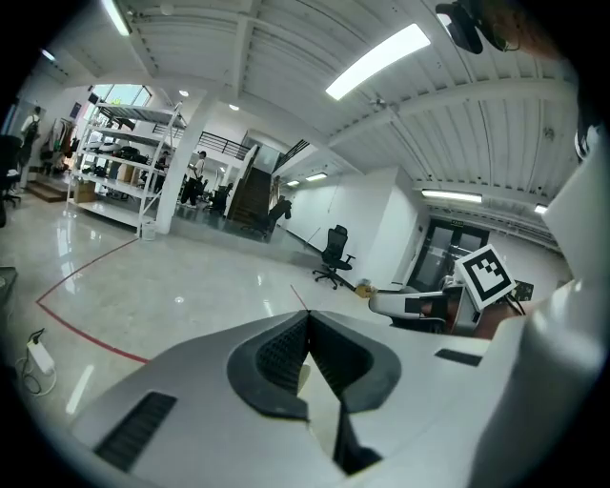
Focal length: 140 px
From where the camera sits, does the spot at pixel [258, 134] lie nearer than the spot at pixel [419, 200]?
A) Yes
B) No
Answer:
B
From the camera's point of view, which is nearer: the spot at pixel [312, 242] or the spot at pixel [242, 265]?
A) the spot at pixel [242, 265]
B) the spot at pixel [312, 242]
Answer:
A
The spot at pixel [425, 253] vs the spot at pixel [295, 265]: how much deeper into the scene is the first?
A) 0.33 m
B) 0.59 m
Answer:
B
How far away does the spot at pixel [303, 193] sit from the point where this was shot?
A) 12.32 m
B) 6.00 m
Answer:
B
